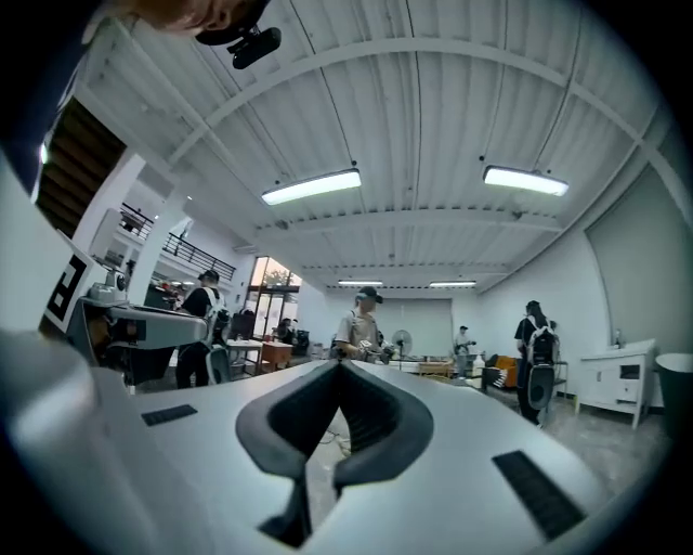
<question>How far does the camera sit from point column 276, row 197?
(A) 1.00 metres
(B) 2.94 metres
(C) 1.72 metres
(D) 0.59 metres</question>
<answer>C</answer>
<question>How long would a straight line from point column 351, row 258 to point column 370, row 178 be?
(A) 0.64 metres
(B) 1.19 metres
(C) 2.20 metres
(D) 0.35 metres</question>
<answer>C</answer>
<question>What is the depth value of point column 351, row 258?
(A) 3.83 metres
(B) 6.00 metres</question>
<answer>A</answer>
